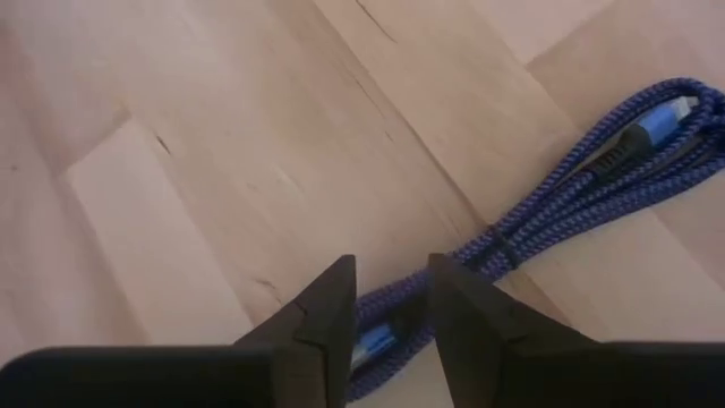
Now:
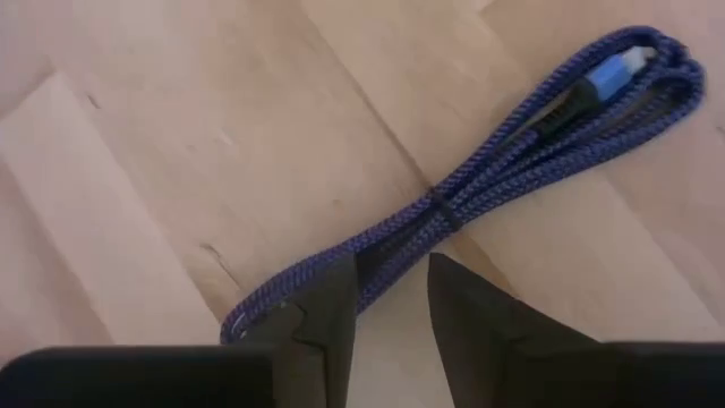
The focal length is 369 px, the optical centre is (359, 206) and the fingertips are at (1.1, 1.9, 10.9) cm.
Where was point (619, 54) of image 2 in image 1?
[667, 102]
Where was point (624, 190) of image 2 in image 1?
[678, 231]
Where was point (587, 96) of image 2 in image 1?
[639, 140]
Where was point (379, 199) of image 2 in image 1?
[435, 237]
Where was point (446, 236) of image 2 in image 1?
[505, 273]
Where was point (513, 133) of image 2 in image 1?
[567, 175]
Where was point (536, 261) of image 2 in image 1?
[595, 299]
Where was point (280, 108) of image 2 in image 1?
[337, 149]
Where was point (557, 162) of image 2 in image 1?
[613, 202]
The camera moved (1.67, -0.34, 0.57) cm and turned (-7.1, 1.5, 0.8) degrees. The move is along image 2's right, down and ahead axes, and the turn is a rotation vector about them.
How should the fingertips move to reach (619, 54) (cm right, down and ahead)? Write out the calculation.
Match in image 1: (667, 102)
Lens distortion: small
Without the rotation = (667, 102) rotated by (7.1, -1.5, -0.8) degrees = (662, 49)
Shift in x = 662 - 619 = 43 px
Pixels from centre = 662 - 359 = 303 px
Depth = (focal length * move right - pixels from centre * move ahead) / shift = (369 * 1.67 - 303 * 0.57) / 43 = (616.23 - 172.71) / 43 = 443.52 / 43 = 10.3 cm
Right of the camera = (x - centre x) * depth / focal length = (619 - 359) * 10.3 / 369 = 7.3 cm
Down from the camera = (y - centre y) * depth / focal length = (54 - 206) * 10.3 / 369 = -4.2 cm
From the fingertips = (right, down, depth) - fingertips = (7.3, -4.2, 10.3) - (1.1, 1.9, 10.9) = (6.2, -6.1, -0.6) cm
Between the fingers? no
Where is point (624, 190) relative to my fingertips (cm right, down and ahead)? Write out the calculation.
Match in image 1: (678, 231)
Lens distortion: small
Without the rotation = (678, 231) rotated by (7.1, -1.5, -0.8) degrees = (661, 181)
Shift in x = 661 - 624 = 37 px
Pixels from centre = 661 - 359 = 302 px
Depth = (focal length * move right - pixels from centre * move ahead) / shift = (369 * 1.67 - 302 * 0.57) / 37 = (616.23 - 172.14) / 37 = 444.09 / 37 = 12.0 cm
Right of the camera = (x - centre x) * depth / focal length = (624 - 359) * 12.0 / 369 = 8.6 cm
Down from the camera = (y - centre y) * depth / focal length = (190 - 206) * 12.0 / 369 = -0.5 cm
From the fingertips = (right, down, depth) - fingertips = (8.6, -0.5, 12.0) - (1.1, 1.9, 10.9) = (7.5, -2.4, 1.1) cm
Between the fingers? no
